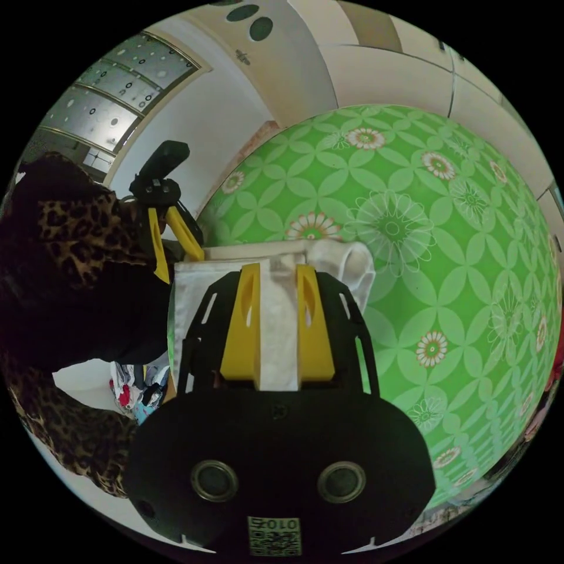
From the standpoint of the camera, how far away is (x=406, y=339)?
15.8 cm

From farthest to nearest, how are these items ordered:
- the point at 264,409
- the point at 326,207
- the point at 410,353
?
the point at 326,207, the point at 410,353, the point at 264,409

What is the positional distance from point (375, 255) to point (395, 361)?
0.134m

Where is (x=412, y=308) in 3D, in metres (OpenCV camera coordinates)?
(0.156, 0.026, 0.159)

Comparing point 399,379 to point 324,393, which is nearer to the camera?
point 324,393

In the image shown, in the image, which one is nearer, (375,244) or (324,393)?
(324,393)

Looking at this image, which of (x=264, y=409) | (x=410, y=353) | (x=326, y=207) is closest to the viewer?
(x=264, y=409)

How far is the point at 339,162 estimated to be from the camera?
0.210 metres

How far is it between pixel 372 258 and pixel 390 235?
0.041m

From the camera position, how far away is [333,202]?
21.0cm

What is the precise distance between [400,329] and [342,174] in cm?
23.4

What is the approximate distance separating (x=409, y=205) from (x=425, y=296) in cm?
12.3

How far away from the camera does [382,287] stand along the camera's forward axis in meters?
0.177

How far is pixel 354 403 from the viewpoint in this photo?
4.5 centimetres

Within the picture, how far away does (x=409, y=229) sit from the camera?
16.5 centimetres

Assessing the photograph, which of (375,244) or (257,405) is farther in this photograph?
(375,244)

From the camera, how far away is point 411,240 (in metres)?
0.164

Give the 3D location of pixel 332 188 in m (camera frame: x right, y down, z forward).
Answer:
(0.075, -0.146, 0.213)

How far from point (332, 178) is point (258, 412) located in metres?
0.281

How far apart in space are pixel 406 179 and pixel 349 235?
0.432ft

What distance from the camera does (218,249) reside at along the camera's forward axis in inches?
10.36

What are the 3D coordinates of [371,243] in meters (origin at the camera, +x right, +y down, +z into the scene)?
(0.113, -0.055, 0.186)

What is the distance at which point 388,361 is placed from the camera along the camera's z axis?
16.4 centimetres
